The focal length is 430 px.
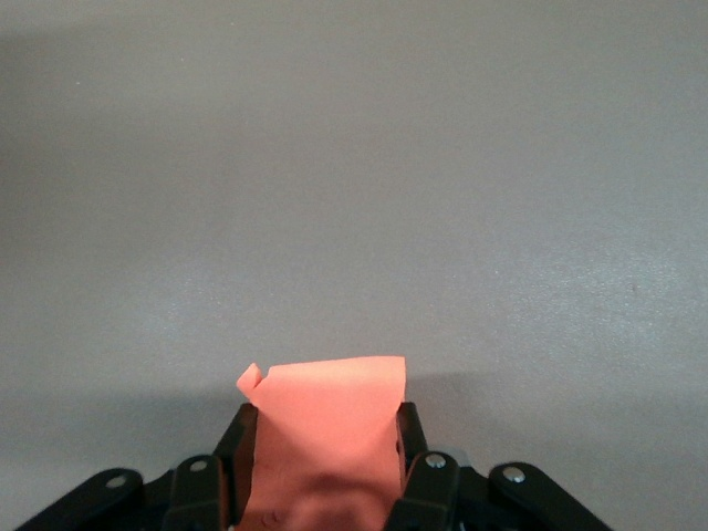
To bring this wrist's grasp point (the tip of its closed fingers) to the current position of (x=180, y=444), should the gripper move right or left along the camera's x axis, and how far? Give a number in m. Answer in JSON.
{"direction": "left", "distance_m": 0.079}

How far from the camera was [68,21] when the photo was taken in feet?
0.936

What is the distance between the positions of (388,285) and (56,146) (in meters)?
0.226

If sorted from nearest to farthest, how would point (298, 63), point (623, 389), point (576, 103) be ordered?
point (623, 389), point (576, 103), point (298, 63)

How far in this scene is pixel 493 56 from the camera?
0.773 ft

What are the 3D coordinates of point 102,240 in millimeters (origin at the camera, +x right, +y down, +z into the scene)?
(-148, -15, 247)

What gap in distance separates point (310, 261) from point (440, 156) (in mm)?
89

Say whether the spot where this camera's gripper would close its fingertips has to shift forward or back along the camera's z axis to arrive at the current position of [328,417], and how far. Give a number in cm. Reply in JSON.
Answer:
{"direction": "back", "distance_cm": 1.9}

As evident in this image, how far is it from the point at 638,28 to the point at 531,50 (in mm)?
56

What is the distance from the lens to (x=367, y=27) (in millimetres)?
251

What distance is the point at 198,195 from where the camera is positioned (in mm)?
244

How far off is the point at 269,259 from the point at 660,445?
7.99 inches

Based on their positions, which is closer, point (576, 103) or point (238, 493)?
point (238, 493)

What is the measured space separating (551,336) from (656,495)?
0.077 metres

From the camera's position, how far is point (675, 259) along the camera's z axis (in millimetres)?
201

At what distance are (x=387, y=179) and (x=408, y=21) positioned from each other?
99mm

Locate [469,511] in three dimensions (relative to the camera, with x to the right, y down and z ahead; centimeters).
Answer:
(2.8, 6.0, 10.4)

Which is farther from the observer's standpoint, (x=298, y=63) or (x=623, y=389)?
(x=298, y=63)

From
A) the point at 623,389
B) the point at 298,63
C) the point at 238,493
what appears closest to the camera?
the point at 238,493

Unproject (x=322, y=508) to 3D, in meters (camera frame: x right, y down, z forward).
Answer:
(-0.011, 0.077, 0.135)

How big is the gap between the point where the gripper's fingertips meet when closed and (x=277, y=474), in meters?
0.030

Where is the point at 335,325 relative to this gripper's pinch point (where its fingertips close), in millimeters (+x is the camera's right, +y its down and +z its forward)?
(0, -30, 54)

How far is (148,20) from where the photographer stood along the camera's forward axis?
276 mm

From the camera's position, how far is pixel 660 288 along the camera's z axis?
199 millimetres

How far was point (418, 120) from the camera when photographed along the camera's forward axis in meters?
0.234

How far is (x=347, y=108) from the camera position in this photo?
9.52 inches
